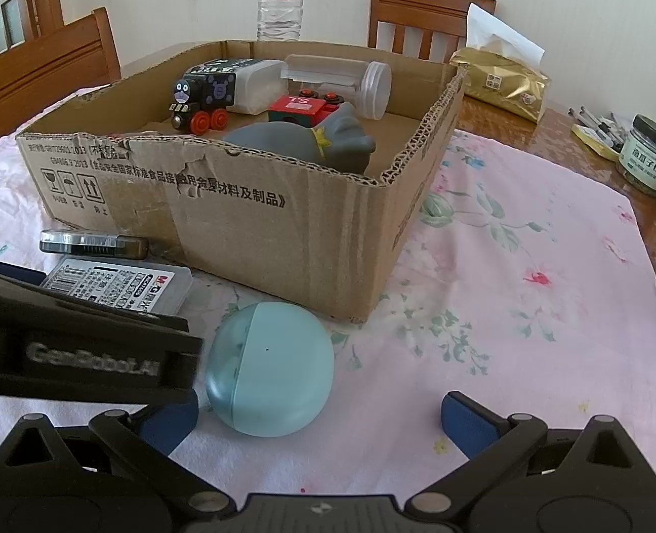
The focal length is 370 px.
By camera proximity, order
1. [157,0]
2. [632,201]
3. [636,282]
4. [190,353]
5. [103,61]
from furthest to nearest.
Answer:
[157,0] > [103,61] > [632,201] > [636,282] > [190,353]

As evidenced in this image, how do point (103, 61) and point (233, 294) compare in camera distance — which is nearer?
point (233, 294)

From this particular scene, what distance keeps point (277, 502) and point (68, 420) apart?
0.134m

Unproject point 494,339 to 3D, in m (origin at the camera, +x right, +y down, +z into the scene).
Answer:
(0.082, 0.034, 0.170)

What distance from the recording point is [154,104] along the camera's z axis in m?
0.291

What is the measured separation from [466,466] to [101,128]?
31.6cm

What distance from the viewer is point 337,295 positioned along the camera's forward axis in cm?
15.5

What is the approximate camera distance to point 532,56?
1.113ft

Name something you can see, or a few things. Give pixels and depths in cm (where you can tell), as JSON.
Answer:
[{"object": "table", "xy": [561, 272], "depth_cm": 20.7}, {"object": "water bottle", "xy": [281, 1]}, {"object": "gold tissue pack", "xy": [505, 83], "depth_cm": 39.1}, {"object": "pale teal egg-shaped case", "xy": [270, 368], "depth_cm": 13.3}]

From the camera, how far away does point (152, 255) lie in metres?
0.193

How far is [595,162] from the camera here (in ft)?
1.139

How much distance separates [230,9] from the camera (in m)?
1.159

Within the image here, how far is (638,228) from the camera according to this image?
0.259 m

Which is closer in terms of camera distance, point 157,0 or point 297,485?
point 297,485

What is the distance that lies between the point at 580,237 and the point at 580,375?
0.416 ft

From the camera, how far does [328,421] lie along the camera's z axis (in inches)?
5.49

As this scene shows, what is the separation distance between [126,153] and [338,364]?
13.4 centimetres

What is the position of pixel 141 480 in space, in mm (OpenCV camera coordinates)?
(-36, 40, 57)
